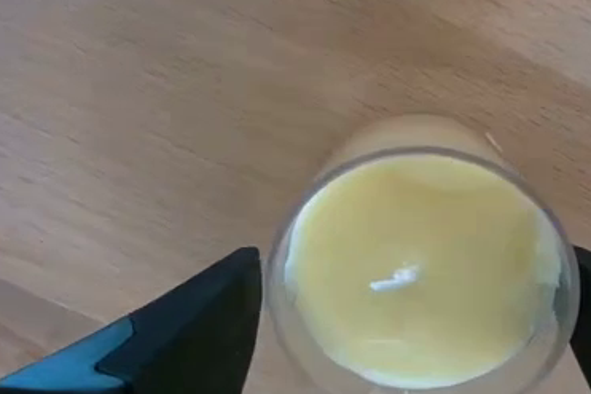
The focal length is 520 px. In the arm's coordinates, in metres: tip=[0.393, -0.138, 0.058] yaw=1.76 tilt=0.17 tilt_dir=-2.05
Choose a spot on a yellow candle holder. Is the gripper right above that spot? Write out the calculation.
Yellow candle holder: pixel (419, 265)
Where the gripper would land: (420, 276)
Error right in the picture ≈ 0.000 m
Error up in the picture ≈ 0.007 m
Picture right, in the arm's axes = (cos(yaw), sin(yaw)) = (cos(1.76), sin(1.76)) = (-0.188, 0.982)
Picture up, in the arm's axes = (-sin(yaw), cos(yaw)) = (-0.982, -0.188)
Move = error right × picture right + error up × picture up = 0.000 × (-0.188, 0.982) + 0.007 × (-0.982, -0.188) = (-0.007, -0.001) m
Goal = tip + move = (0.393, -0.138) + (-0.007, -0.001) = (0.386, -0.139) m
Distance to move = √((-0.007)² + (-0.001)²) = 0.007 m
Lined up (within 0.02 m)? 0.007 < 0.02, so yes
